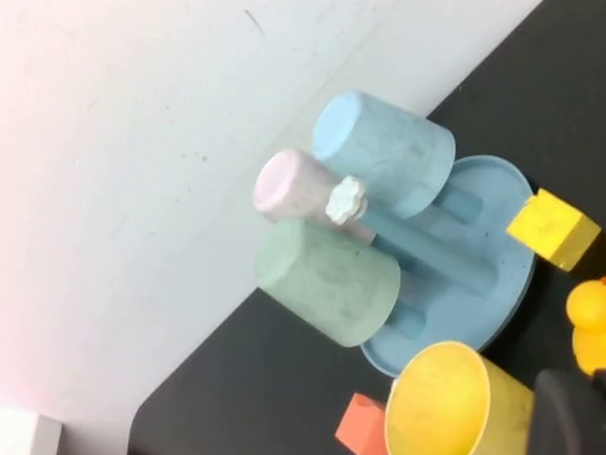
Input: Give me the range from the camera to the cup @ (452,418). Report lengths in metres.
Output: About 0.365 m.
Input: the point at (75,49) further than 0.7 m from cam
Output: No.
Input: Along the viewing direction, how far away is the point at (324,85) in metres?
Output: About 0.555 m.
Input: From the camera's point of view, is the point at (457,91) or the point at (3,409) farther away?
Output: The point at (3,409).
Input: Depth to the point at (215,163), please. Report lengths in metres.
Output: About 0.587 m.
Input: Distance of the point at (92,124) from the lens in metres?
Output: About 0.550 m.
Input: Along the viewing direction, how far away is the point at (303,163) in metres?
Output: About 0.446 m.
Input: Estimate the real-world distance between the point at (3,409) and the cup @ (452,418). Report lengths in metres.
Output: About 0.578 m.
